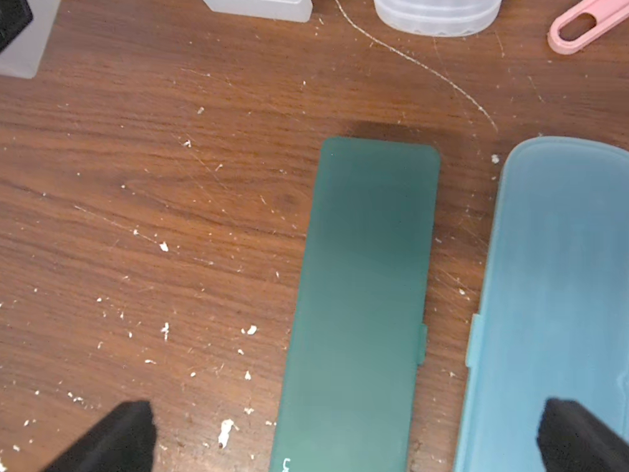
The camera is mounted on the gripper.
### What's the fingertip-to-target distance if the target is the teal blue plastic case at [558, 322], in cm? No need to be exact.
17 cm

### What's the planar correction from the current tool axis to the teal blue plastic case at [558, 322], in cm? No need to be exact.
right by 12 cm; down by 7 cm

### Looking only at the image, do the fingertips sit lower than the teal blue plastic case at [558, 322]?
yes

